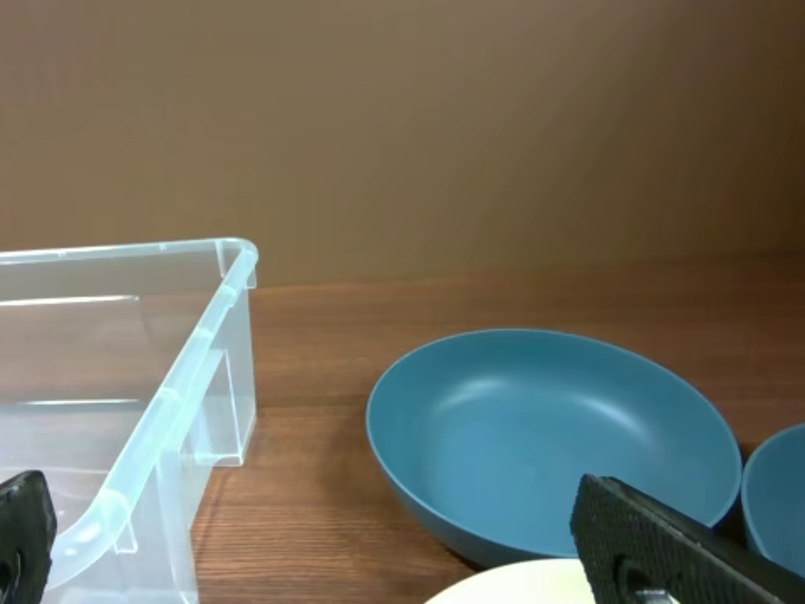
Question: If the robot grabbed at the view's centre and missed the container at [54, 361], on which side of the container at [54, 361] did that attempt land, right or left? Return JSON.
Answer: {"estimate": "right"}

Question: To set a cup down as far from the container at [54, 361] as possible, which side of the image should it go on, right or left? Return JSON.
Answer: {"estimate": "right"}

